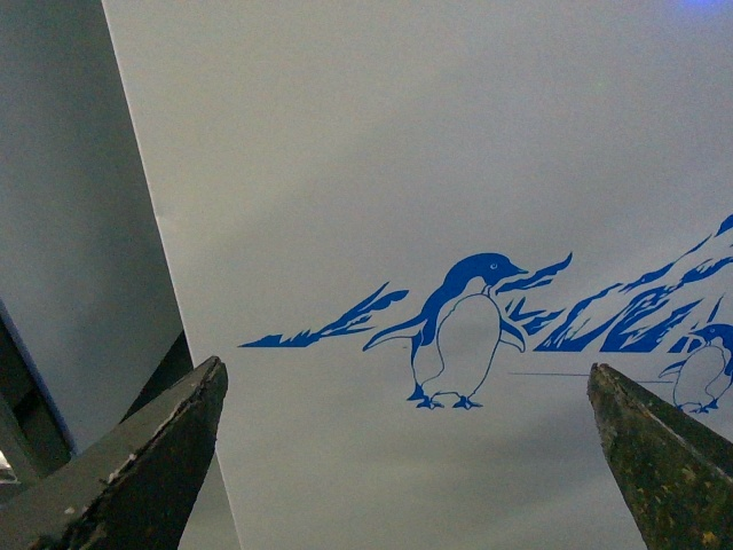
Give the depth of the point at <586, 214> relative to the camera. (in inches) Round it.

10 in.

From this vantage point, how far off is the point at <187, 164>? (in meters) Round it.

0.25 m.

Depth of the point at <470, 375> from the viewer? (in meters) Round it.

0.31 m.

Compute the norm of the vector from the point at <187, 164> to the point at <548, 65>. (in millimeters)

189 mm.

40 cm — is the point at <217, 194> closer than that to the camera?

Yes.

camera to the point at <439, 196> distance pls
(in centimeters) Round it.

25 cm.

